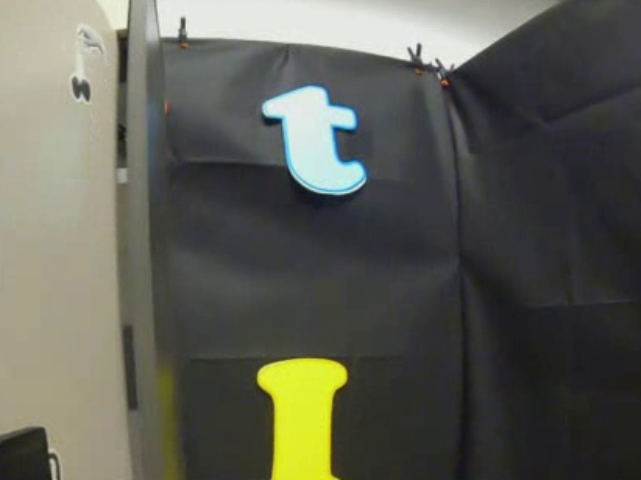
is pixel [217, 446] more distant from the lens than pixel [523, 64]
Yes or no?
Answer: no
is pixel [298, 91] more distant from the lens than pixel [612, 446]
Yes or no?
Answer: yes
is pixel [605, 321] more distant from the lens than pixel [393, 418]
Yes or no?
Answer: no
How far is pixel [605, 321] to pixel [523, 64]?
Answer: 603 millimeters
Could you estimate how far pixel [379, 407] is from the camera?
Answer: 934 millimeters
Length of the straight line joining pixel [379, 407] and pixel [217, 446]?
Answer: 332 millimeters
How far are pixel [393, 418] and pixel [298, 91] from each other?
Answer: 805 millimeters
